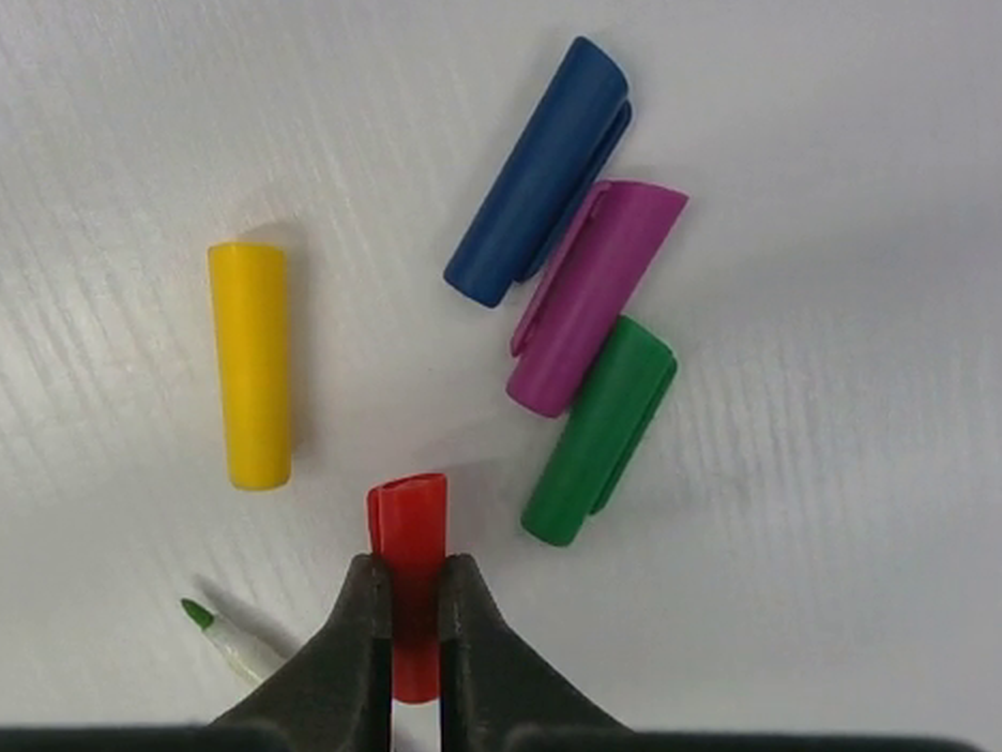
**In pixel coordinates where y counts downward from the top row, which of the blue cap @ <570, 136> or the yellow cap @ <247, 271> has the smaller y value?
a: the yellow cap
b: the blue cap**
b

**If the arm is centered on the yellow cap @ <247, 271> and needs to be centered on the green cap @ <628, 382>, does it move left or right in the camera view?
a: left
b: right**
b

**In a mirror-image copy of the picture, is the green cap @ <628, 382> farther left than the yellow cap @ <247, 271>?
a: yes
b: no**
a

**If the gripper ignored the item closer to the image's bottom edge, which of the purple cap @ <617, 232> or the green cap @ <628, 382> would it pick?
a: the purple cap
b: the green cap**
a

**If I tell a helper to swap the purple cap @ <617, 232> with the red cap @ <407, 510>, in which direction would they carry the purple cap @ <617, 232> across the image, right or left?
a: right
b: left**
b

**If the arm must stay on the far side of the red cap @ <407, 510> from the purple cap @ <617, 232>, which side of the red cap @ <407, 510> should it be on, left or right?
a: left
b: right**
a

